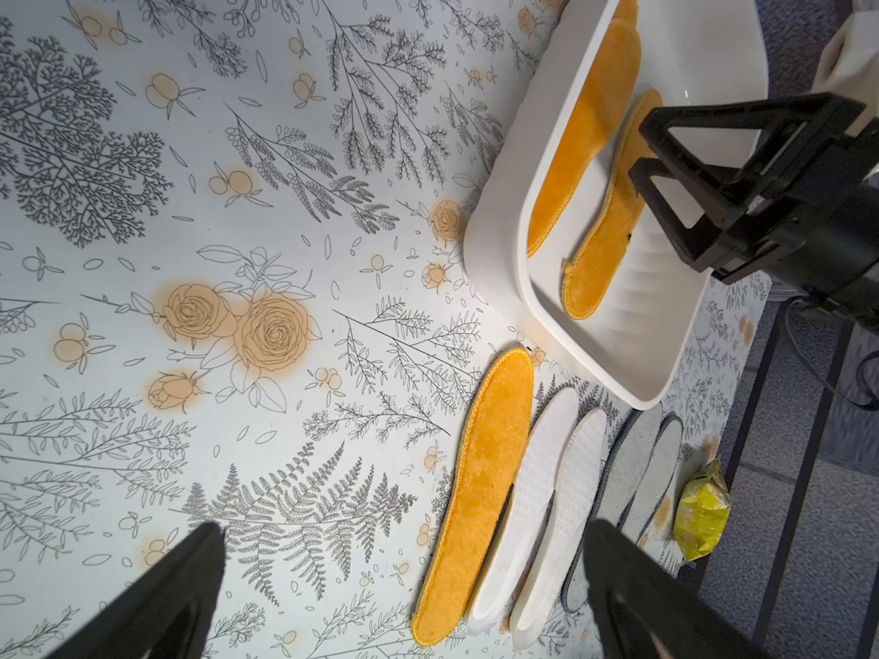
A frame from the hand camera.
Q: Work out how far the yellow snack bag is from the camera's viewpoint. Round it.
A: around 0.52 m
